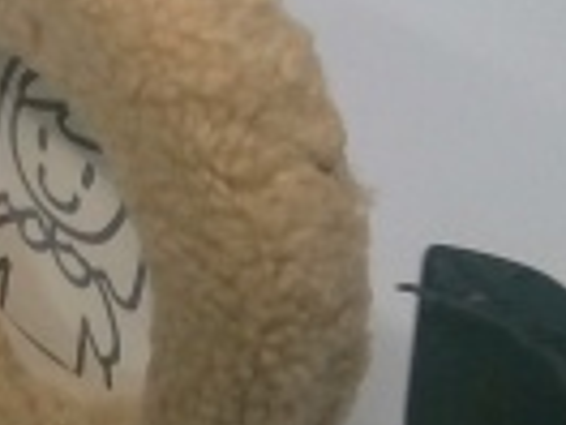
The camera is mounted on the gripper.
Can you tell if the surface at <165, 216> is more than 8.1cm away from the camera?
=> yes
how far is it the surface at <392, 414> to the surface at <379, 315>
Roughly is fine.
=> 3cm
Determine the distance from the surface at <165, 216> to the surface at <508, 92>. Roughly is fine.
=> 21cm
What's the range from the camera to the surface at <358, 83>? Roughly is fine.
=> 31cm
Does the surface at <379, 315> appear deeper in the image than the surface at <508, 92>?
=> no
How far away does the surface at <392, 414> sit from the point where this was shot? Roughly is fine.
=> 23cm
